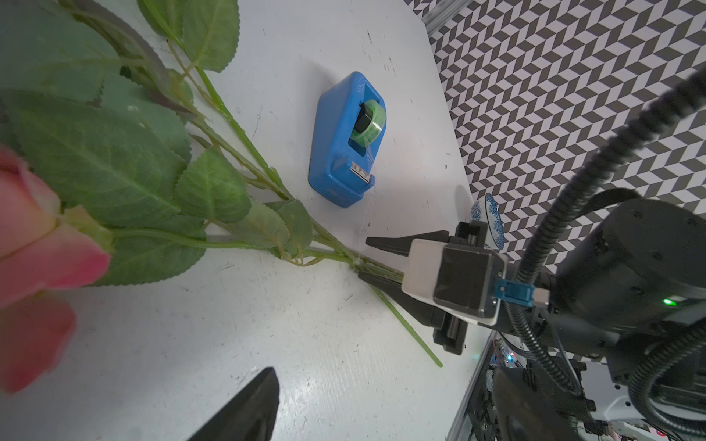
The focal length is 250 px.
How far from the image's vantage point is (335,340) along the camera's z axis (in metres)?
0.216

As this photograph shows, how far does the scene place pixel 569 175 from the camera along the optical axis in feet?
1.785

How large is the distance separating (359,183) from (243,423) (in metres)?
0.183

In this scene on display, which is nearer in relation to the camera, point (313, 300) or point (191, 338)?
point (191, 338)

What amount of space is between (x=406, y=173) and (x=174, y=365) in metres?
0.333

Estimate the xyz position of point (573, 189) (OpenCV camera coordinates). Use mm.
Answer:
(89, -15, 104)

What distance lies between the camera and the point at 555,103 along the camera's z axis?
0.536 m

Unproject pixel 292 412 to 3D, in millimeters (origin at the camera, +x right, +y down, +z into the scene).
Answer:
(-49, 124, 175)

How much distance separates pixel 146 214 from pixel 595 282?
0.246 metres

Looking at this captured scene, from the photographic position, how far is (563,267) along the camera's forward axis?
0.172 meters

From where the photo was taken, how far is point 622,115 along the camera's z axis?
0.484 meters

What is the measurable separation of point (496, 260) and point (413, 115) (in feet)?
1.241

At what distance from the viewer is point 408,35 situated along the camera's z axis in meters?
0.528

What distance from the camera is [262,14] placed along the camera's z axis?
8.94 inches

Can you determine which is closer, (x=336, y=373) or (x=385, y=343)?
(x=336, y=373)

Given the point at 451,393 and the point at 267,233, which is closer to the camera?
the point at 267,233

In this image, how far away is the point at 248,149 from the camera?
0.186 m
